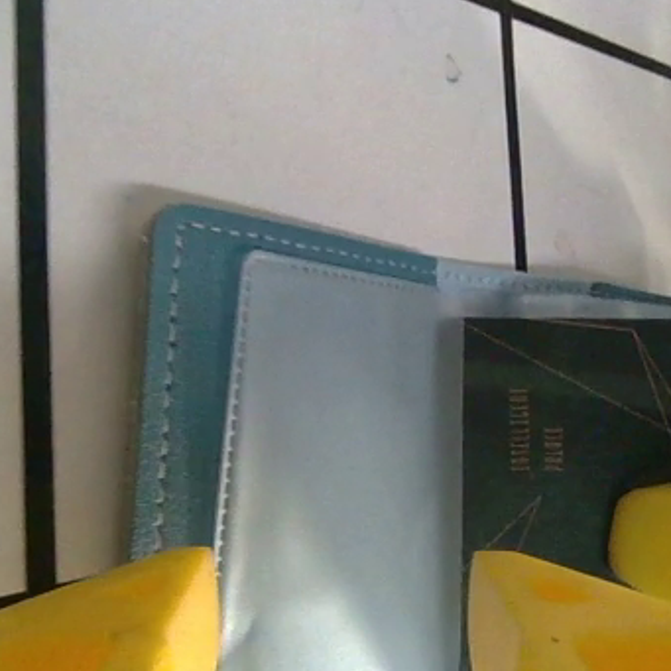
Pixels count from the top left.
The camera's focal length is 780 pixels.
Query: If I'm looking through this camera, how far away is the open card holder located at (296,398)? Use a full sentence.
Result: The open card holder located at (296,398) appears at a camera distance of 4.7 in.
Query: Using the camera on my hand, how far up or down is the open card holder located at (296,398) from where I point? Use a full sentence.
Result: To line the gripper up with the open card holder located at (296,398) in its own frame, it must move 0.3 in up.
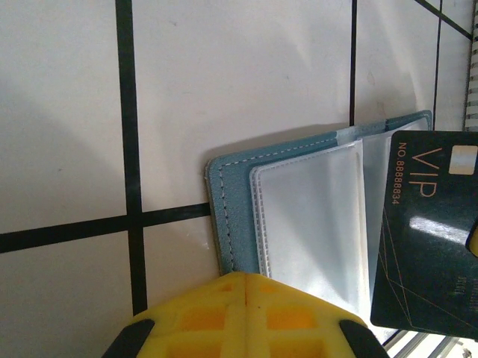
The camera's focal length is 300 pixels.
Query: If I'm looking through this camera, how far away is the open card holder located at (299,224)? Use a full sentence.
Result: The open card holder located at (299,224) appears at a camera distance of 4.1 in.
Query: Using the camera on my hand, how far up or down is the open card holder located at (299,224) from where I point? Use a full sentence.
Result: To line the gripper up with the open card holder located at (299,224) in its own frame, it must move 0.5 in up.
